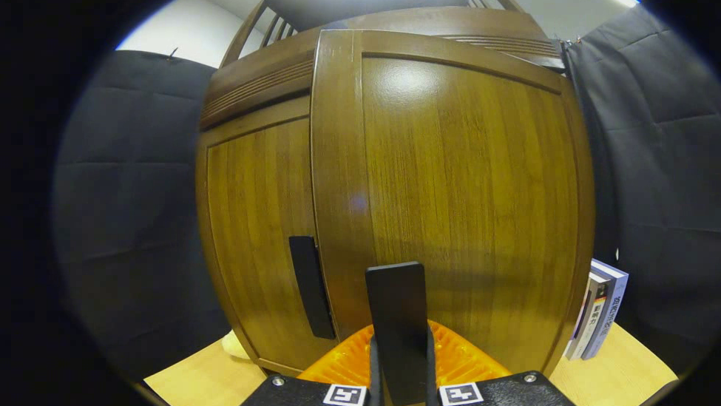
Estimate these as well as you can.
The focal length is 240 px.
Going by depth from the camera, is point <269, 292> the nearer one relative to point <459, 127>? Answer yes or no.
No
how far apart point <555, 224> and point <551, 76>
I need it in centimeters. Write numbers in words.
Eighteen centimetres
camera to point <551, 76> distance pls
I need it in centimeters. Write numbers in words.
Fifteen centimetres
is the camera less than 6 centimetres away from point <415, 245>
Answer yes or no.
No
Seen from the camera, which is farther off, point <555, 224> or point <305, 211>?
Point <305, 211>
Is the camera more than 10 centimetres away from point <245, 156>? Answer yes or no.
Yes
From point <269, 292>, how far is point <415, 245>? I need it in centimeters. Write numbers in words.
Twenty-four centimetres
